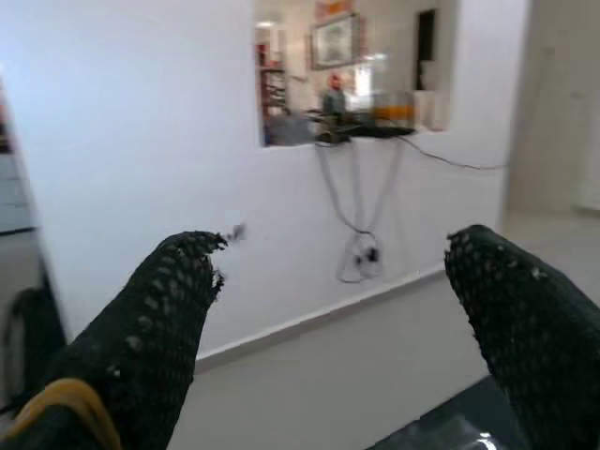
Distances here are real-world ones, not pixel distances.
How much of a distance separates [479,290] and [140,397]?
7.3cm

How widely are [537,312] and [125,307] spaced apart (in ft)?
0.249

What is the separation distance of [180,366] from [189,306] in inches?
0.48

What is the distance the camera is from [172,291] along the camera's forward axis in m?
0.076

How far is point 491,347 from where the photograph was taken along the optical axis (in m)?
0.081

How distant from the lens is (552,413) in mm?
64

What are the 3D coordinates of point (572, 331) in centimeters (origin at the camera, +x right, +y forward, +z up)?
(4.6, 6.4, -1.8)

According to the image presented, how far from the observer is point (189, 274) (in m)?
0.082

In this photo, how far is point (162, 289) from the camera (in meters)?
0.074

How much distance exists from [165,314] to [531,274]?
0.237ft

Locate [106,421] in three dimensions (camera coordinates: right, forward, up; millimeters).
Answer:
(-32, 61, -32)

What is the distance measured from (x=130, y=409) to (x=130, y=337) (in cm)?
1.2

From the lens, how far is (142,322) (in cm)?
6.8

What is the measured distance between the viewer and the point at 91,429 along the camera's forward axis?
60mm

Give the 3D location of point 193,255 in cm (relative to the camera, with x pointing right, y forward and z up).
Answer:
(-2.4, 8.5, -0.7)

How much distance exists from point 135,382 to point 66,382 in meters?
0.010

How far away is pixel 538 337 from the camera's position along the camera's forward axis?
68mm

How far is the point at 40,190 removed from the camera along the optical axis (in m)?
0.917
